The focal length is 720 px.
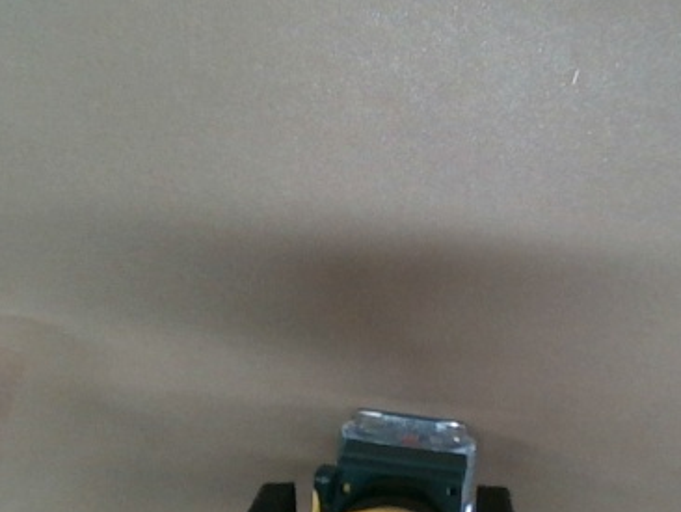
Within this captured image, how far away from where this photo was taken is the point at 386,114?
0.201 m

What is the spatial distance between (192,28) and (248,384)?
10.2 cm

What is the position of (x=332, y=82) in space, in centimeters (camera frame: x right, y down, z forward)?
(-0.2, -4.8, 20.2)

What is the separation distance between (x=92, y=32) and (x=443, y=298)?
0.123m

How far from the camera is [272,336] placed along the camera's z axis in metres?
0.213

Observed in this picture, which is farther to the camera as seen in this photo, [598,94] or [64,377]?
[64,377]

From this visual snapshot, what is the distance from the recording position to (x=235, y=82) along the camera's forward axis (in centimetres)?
20.7

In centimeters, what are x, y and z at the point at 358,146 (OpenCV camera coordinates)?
(0.5, -3.1, 20.3)

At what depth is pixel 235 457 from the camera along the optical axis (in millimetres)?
219

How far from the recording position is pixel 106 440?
225mm

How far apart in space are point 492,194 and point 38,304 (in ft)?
0.446

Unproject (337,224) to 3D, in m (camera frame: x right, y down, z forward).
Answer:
(0.000, -0.009, 0.207)

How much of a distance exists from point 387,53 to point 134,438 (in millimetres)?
135

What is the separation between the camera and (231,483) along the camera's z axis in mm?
220

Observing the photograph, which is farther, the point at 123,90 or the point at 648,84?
the point at 123,90

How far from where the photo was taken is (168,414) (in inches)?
8.69

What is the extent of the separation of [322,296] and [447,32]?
0.268 ft

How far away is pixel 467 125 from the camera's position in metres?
0.198

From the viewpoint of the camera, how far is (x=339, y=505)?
17.1 cm

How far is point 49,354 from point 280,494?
104mm

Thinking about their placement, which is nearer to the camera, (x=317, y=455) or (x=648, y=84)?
(x=648, y=84)
